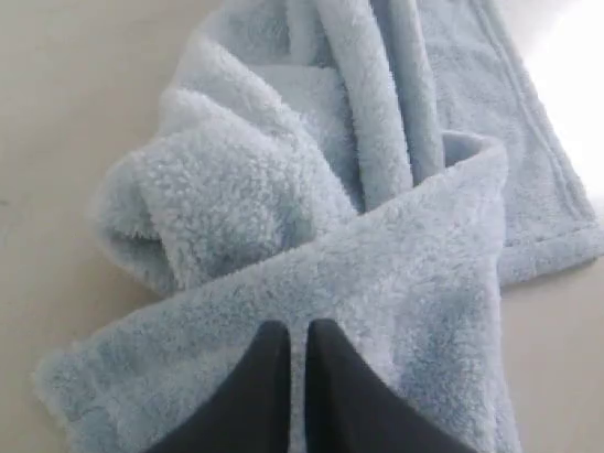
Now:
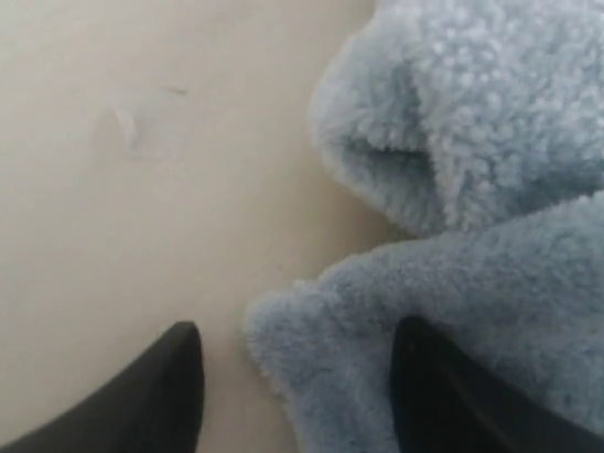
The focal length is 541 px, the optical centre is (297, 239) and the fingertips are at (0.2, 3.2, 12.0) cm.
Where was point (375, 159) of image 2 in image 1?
[135, 246]
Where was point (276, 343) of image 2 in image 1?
[54, 390]
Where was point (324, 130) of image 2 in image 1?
[94, 226]
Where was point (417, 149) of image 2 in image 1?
[156, 237]
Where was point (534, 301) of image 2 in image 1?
[226, 330]
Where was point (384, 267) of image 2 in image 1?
[134, 325]
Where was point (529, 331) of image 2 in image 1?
[227, 352]
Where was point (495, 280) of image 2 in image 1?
[204, 319]
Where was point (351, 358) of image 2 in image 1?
[113, 398]
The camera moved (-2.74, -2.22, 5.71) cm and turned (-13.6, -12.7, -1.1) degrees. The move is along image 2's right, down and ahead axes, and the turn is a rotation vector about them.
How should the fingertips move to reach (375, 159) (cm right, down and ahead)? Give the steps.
In image 1: (135, 246)
Lens distortion: small
Without the rotation = (135, 246) rotated by (13.6, 12.7, 1.1) degrees = (259, 115)
Disparity in x = 259 - 375 = -116 px
Pixels from centre = 259 - 297 = -38 px
Depth = (focal length × move right - pixels from centre × move ahead) / disparity = (541 × (-2.74) - (-38) × 5.71) / (-116) = (-1482.34 - (-216.98)) / (-116) = -1265.36 / (-116) = 10.9 cm
Right of the camera = (x - centre x) × depth / focal length = (375 - 297) × 10.9 / 541 = 1.6 cm
Down from the camera = (y - centre y) × depth / focal length = (159 - 239) × 10.9 / 541 = -1.6 cm
Offset = (right, down, depth) - fingertips = (1.6, -1.6, 10.9) - (0.2, 3.2, 12.0) = (1.4, -4.8, -1.1) cm
Between the fingers? no
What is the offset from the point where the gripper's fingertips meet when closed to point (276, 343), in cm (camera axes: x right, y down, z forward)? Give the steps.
In image 1: (54, 390)
Lens distortion: small
Without the rotation = (54, 390) rotated by (13.6, 12.7, 1.1) degrees = (192, 249)
Disparity in y = 249 - 343 = -94 px
Pixels from centre = 249 - 239 = 10 px
Depth = (focal length × move down - pixels from centre × move ahead) / disparity = (541 × (-2.22) - 10 × 5.71) / (-94) = (-1201.02 - 57.1) / (-94) = -1258.12 / (-94) = 13.4 cm
Right of the camera = (x - centre x) × depth / focal length = (276 - 297) × 13.4 / 541 = -0.5 cm
Down from the camera = (y - centre y) × depth / focal length = (343 - 239) × 13.4 / 541 = 2.6 cm
Offset = (right, down, depth) - fingertips = (-0.5, 2.6, 13.4) - (0.2, 3.2, 12.0) = (-0.7, -0.6, 1.4) cm
Between the fingers? no
